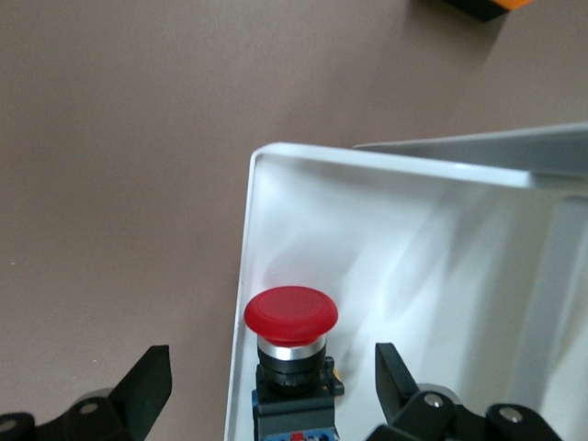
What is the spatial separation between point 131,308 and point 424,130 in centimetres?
30.2

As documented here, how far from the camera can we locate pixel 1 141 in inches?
10.73

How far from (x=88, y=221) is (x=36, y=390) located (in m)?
0.171

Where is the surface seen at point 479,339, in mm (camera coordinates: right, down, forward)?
(89, 57, 172)

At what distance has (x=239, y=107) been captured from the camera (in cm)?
28.8

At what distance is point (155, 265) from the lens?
0.310m

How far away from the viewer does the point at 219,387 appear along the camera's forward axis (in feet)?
1.134

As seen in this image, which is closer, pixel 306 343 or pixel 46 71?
pixel 306 343

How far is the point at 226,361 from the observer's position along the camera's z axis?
0.341 m

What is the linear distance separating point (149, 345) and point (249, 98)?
23.9cm

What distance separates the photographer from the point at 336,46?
28.6cm

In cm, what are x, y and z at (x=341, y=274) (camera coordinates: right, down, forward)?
(2.1, 2.4, 16.5)

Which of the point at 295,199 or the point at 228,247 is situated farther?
the point at 228,247

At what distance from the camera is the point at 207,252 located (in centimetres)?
31.3

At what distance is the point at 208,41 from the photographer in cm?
27.4

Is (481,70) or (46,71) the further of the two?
(481,70)

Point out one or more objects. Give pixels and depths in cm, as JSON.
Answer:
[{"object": "red button", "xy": [290, 323], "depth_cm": 13.7}]

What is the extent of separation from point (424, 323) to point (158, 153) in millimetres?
234
